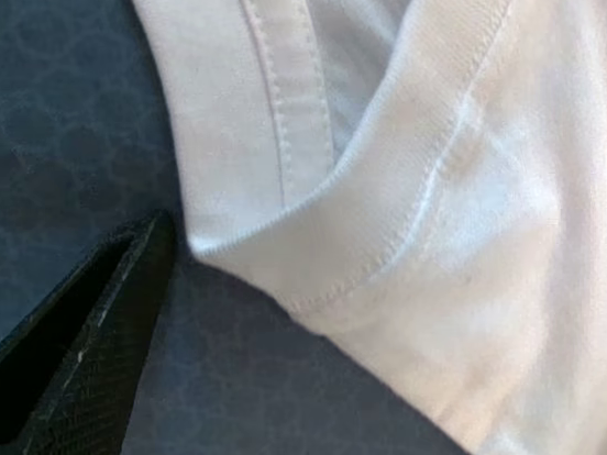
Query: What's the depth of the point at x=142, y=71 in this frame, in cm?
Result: It's about 11.6 cm away.
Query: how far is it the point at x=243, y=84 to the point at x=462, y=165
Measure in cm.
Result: Estimated: 3.8 cm.
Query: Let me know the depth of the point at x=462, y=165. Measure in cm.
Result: 11.8 cm or so.
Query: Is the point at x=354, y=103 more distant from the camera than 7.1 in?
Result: No.
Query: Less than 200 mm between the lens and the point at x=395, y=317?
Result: Yes.
